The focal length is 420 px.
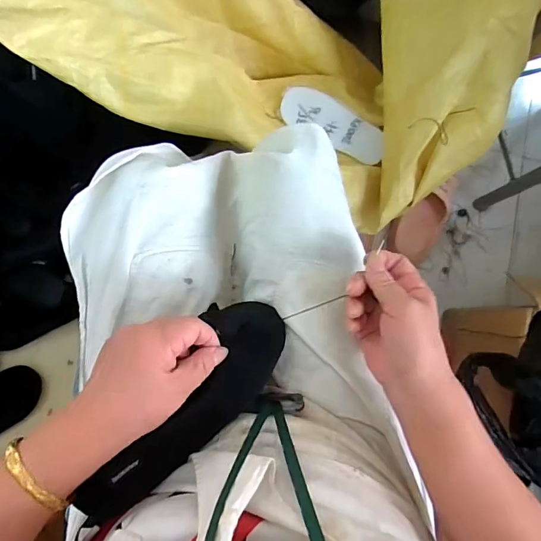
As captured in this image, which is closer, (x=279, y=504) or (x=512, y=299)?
(x=279, y=504)

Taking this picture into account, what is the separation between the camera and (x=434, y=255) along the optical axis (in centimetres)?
89.7

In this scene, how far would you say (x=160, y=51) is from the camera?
637mm

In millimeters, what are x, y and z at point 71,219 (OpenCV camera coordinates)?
(-211, -54, 442)

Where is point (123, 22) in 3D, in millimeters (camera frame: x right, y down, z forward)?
(-216, -364, 610)

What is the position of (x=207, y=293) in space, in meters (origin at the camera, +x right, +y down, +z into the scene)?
(-0.068, 0.025, 0.450)

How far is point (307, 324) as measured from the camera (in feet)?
1.335

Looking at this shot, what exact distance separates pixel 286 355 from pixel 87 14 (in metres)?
0.549

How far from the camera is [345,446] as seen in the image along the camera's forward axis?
0.376 m

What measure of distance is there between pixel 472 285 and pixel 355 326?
0.649 meters

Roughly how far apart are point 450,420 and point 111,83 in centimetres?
59.6

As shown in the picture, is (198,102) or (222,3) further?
(222,3)

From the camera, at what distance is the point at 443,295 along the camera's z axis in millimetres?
894

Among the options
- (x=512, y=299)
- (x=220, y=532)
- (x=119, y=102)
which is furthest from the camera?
(x=512, y=299)

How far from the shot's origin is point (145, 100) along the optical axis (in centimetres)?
59.5

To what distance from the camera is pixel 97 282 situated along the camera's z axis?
42.5cm

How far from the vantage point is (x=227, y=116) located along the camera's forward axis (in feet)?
2.026

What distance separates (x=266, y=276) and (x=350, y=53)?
1.775 ft

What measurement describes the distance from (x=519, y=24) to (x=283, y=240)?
44.8 centimetres

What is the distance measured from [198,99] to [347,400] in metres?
0.463

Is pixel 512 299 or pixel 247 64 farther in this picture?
pixel 512 299

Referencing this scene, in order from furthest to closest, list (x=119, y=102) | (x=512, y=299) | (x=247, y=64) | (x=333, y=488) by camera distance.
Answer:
(x=512, y=299) > (x=247, y=64) > (x=119, y=102) > (x=333, y=488)

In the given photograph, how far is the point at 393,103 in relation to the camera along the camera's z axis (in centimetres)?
65.4
